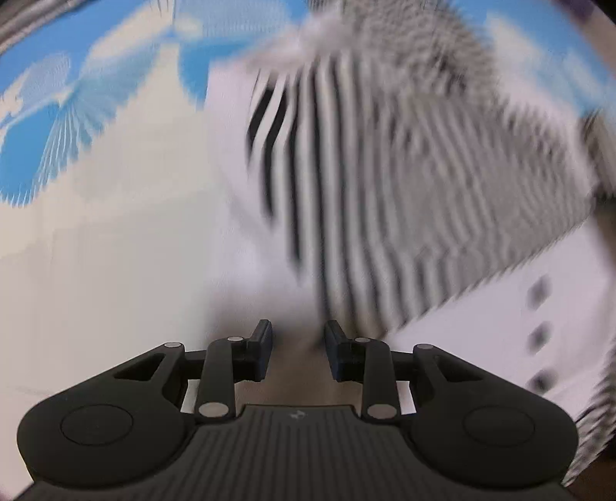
point [209, 399] distance to camera = 63 millimeters
far object point [398, 264] vs point [104, 60] = point [104, 60]
viewer distance to point [350, 89] = 204 millimeters
camera range to point [146, 63] = 221 millimeters
point [88, 149] distance to camera = 200 millimeters
estimated 3D distance, point [88, 149] to point [350, 89] = 243 millimeters
point-to-point distance point [398, 264]–point [146, 63] = 315 millimeters
